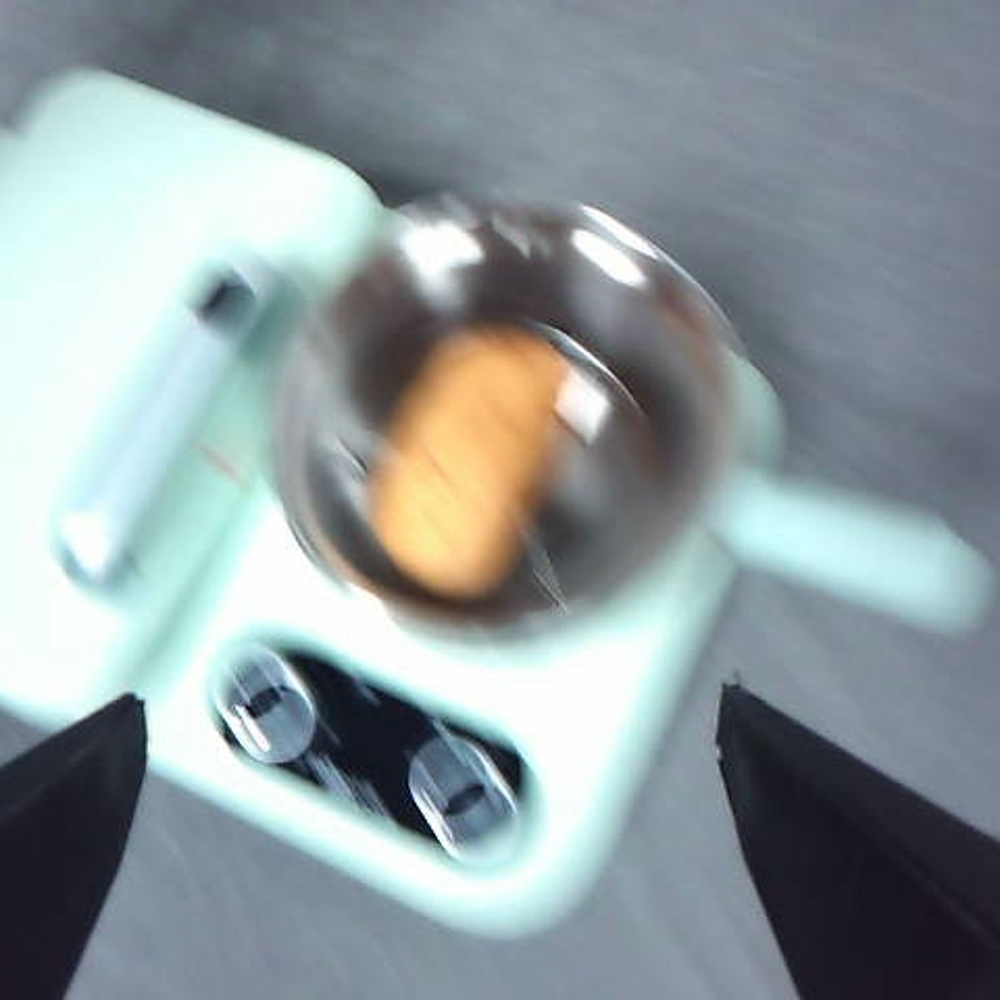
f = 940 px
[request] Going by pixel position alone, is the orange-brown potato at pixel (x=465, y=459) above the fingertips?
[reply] Yes.
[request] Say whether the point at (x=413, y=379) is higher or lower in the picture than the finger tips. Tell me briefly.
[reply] The point at (x=413, y=379) is higher in the picture.
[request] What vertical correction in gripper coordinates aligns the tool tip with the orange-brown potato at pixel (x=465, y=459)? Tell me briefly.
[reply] Shift 0.026 m down.
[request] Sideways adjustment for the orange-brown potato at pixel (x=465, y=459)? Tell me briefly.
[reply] Looks like 0.010 m right.
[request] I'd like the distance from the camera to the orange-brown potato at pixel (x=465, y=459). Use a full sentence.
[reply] The camera is 0.301 m from the orange-brown potato at pixel (x=465, y=459).
